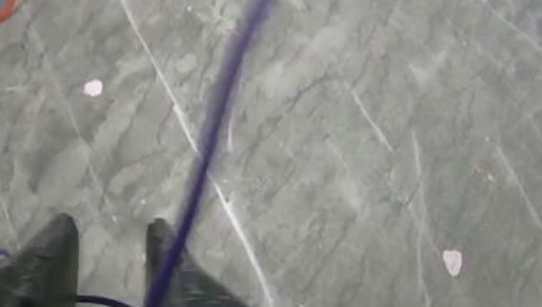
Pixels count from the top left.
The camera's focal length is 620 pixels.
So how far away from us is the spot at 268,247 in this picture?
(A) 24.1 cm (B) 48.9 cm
(A)
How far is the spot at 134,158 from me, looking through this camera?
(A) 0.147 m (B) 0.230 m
(B)
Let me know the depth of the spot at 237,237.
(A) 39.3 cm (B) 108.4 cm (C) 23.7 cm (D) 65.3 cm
(C)
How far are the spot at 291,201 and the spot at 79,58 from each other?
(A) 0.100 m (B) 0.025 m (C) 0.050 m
(A)
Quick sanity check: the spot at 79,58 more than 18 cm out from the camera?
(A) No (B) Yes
(B)
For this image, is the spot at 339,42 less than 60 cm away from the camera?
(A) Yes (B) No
(A)
